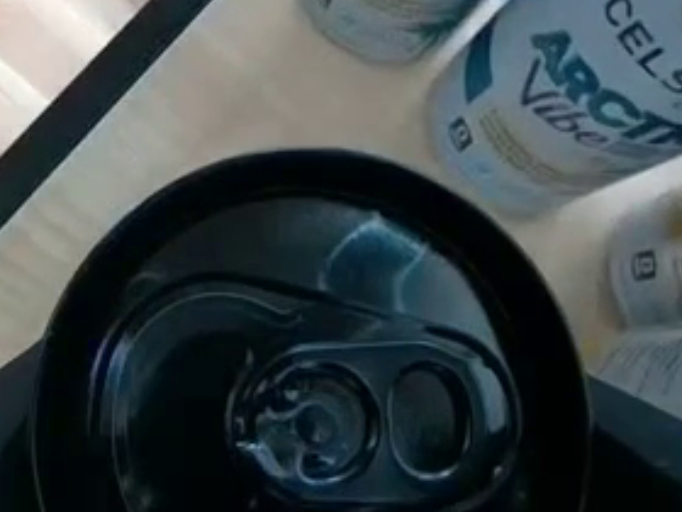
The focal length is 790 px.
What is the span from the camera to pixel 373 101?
249mm

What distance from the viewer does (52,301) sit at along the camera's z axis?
0.715 ft

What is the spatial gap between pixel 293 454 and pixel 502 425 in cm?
2.1

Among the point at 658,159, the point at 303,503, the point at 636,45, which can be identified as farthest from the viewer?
the point at 658,159

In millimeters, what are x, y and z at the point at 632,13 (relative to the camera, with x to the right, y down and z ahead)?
(52, -44, 152)

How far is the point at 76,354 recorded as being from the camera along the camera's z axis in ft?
0.247

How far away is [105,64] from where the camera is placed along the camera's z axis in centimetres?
19.8

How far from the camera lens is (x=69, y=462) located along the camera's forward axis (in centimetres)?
7.4

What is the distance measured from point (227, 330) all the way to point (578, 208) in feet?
0.654

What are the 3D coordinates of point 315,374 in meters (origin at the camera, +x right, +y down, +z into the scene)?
(-0.003, 0.011, 0.076)

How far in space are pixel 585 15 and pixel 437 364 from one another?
0.110 meters

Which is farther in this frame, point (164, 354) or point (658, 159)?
point (658, 159)

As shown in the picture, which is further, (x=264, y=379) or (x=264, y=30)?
(x=264, y=30)

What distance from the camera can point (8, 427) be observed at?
0.244ft

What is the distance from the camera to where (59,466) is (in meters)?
0.074

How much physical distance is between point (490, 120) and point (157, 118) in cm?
9.6

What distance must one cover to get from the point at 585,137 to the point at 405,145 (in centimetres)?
7.1

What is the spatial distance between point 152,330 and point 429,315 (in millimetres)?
28

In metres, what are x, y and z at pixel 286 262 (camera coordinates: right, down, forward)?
(-0.006, 0.001, 0.080)

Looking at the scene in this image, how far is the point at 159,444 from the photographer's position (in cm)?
7.5

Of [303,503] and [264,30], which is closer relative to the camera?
[303,503]

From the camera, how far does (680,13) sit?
14.4cm

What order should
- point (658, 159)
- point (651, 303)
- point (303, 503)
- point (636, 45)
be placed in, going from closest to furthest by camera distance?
point (303, 503) → point (636, 45) → point (658, 159) → point (651, 303)
